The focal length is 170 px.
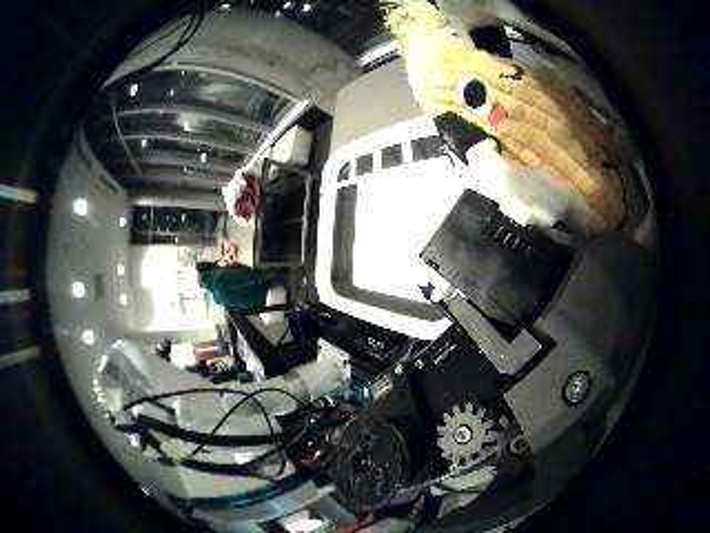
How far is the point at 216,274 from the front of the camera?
1.517 m

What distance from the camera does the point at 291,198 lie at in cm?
201.4

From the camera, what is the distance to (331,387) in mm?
394

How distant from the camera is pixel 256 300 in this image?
1746mm

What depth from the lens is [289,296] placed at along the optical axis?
2.003 m

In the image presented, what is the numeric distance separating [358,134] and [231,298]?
1881 mm

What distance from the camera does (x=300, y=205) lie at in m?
1.862

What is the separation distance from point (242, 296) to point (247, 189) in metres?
1.120

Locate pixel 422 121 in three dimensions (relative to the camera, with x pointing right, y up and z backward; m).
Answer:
(0.122, 0.245, -0.218)

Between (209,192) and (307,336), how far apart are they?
6313 millimetres

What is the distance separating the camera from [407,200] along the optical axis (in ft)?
1.164

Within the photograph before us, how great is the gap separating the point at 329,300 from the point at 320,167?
169.6 centimetres

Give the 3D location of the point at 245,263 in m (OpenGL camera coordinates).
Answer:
(-0.991, -0.004, -1.391)

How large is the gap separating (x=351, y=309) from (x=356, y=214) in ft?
0.832

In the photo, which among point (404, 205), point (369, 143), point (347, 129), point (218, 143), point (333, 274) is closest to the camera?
point (369, 143)

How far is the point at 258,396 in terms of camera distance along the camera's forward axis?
269 millimetres

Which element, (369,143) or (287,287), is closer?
(369,143)

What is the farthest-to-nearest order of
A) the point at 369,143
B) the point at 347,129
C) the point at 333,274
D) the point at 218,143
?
the point at 218,143, the point at 347,129, the point at 333,274, the point at 369,143

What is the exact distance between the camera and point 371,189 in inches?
16.46

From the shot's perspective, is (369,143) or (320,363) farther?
(320,363)

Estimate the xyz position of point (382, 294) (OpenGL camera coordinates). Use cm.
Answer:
(7.3, -7.5, -39.0)

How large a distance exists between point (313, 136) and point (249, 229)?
1449 millimetres

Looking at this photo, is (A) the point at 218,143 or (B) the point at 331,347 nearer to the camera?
(B) the point at 331,347
